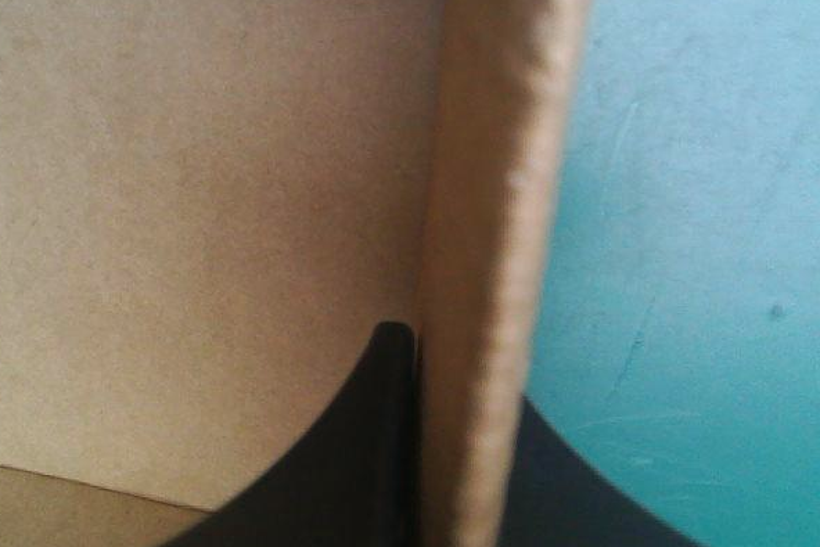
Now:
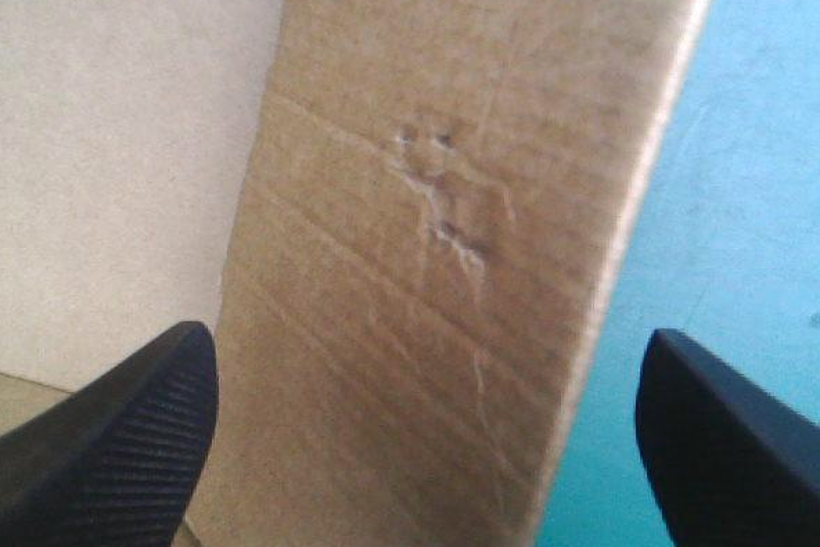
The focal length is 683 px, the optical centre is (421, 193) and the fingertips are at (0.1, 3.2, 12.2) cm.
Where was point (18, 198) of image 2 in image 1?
out of view
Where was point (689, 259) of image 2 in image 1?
[636, 261]
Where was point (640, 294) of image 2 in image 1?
[590, 301]
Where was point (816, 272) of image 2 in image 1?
[771, 261]
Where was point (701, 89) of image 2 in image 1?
[629, 85]
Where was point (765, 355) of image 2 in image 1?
[727, 352]
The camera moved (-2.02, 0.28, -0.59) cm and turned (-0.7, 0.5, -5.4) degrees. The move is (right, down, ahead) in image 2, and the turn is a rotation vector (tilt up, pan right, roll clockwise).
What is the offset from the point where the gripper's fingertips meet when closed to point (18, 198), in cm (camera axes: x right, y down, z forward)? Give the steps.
Same point in image 1: out of view, so can't triangulate
Depth ~ 21.0 cm
Right of the camera ~ -12.2 cm
Down from the camera ~ 0.2 cm
From the fingertips = (right, down, depth) - fingertips = (-12.2, 0.2, 21.0) - (0.1, 3.2, 12.2) = (-12.3, -3.0, 8.8) cm
If I closed now, would that point be between the fingertips? no
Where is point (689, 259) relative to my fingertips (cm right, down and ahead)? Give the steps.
Same point in image 1: (636, 261)
Lens distortion: small
Corrected for the turn = (636, 261) rotated by (0.7, -0.5, 5.4) degrees = (622, 272)
Shift in x = 622 - 689 = -67 px
Pixels from centre = 622 - 421 = 201 px
Depth = (focal length * move right - pixels from centre * move ahead) / shift = (683 * (-2.02) - 201 * (-0.59)) / (-67) = (-1379.66 - (-118.59)) / (-67) = -1261.07 / (-67) = 18.8 cm
Right of the camera = (x - centre x) * depth / focal length = (689 - 421) * 18.8 / 683 = 7.4 cm
Down from the camera = (y - centre y) * depth / focal length = (259 - 193) * 18.8 / 683 = 1.8 cm
From the fingertips = (right, down, depth) - fingertips = (7.4, 1.8, 18.8) - (0.1, 3.2, 12.2) = (7.3, -1.4, 6.6) cm
If I closed now, would that point be between the fingertips? no
